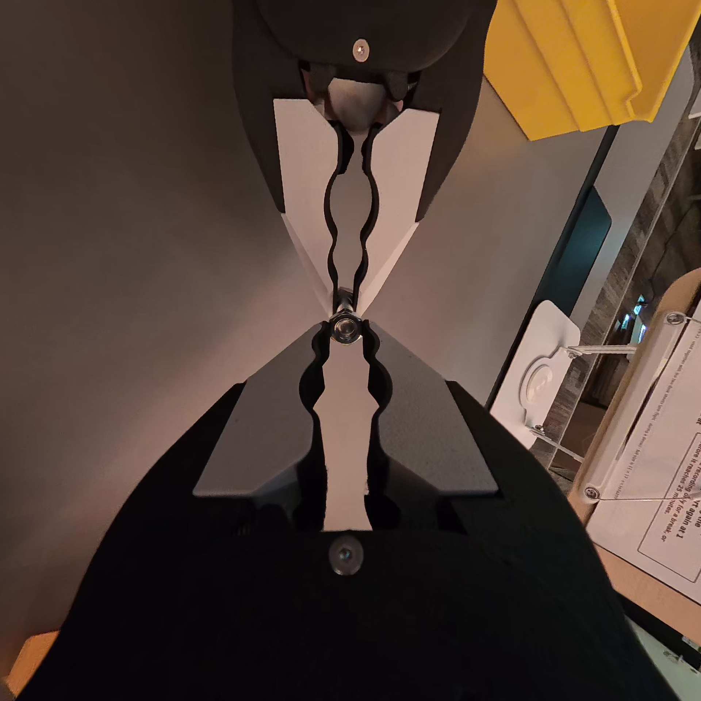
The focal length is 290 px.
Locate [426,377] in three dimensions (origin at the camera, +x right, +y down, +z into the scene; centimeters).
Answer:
(2.5, 0.9, 9.6)

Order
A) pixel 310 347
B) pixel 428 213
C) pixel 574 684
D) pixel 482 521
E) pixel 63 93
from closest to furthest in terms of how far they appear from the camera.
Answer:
1. pixel 574 684
2. pixel 482 521
3. pixel 310 347
4. pixel 63 93
5. pixel 428 213

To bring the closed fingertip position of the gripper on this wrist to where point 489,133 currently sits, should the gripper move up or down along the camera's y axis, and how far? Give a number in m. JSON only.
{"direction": "up", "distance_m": 0.203}

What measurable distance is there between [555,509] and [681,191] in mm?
3803

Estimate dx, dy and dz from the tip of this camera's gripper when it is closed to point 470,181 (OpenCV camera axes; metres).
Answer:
(0.124, -0.157, 0.147)

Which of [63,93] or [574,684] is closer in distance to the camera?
[574,684]

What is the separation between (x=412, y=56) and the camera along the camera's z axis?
0.335 ft

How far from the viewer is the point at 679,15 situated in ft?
0.811

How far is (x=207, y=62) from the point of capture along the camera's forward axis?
175 mm

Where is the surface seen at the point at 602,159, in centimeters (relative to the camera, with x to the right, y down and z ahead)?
(34.6, -26.3, 40.5)

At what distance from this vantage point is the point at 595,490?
29.4cm

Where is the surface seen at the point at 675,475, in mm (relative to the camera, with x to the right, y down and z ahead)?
(306, 118, 277)

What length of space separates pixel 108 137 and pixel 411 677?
0.247 m

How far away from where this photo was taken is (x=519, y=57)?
0.796ft

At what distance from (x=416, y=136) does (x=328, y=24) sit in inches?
1.78

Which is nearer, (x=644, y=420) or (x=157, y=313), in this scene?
(x=157, y=313)

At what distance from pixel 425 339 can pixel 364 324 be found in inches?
8.24

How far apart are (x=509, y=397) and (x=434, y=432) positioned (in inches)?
16.31

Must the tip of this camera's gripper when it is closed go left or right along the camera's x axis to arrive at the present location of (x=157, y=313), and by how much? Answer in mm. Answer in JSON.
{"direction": "left", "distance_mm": 126}

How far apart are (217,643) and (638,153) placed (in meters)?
0.702

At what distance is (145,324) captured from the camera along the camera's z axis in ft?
0.629

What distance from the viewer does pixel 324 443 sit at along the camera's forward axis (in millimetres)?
289

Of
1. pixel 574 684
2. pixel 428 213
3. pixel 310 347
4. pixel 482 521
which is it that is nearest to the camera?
pixel 574 684

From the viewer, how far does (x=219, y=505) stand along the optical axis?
61 millimetres

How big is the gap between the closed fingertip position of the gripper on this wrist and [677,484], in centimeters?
36.0

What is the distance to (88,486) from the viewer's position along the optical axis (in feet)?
0.650
